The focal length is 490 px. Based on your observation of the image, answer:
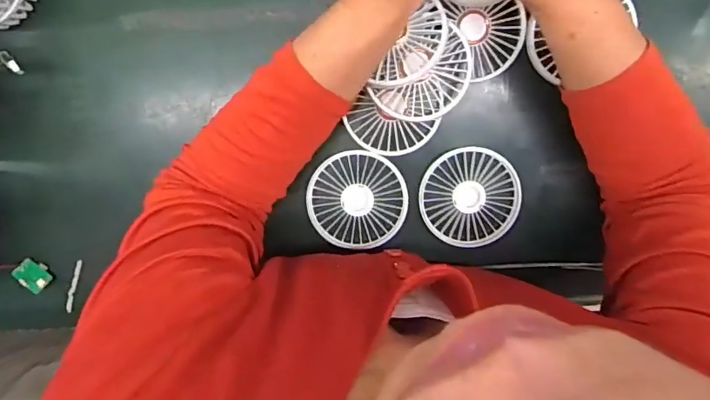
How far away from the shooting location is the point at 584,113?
37.7 centimetres

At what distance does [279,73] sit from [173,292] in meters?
0.15

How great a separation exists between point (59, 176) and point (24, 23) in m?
0.14

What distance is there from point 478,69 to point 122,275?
318 mm

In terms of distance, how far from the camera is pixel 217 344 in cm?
23.1

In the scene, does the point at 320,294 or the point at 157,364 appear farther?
the point at 320,294

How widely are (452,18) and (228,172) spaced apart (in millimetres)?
221

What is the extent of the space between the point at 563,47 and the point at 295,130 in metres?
0.19

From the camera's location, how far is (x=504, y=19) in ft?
1.34

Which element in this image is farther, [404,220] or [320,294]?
[404,220]

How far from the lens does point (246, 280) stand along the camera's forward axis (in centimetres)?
29.8

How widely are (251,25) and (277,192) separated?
0.506 feet

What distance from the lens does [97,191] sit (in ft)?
1.49

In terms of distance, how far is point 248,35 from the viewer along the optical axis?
43.5 centimetres

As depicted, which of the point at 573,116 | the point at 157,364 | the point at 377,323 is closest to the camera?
the point at 157,364

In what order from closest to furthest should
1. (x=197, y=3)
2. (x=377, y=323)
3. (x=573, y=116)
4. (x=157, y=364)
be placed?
(x=157, y=364)
(x=377, y=323)
(x=573, y=116)
(x=197, y=3)

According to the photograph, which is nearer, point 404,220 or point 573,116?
point 573,116

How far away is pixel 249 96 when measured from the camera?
34.0 cm

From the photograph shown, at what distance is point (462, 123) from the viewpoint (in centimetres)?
43.8

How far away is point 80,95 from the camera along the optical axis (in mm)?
444

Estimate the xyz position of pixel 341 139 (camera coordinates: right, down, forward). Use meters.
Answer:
(-0.012, -0.053, 0.435)

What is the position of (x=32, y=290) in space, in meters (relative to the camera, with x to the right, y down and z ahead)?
(-0.297, 0.084, 0.454)

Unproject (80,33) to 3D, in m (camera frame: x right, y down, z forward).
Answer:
(-0.240, -0.145, 0.430)
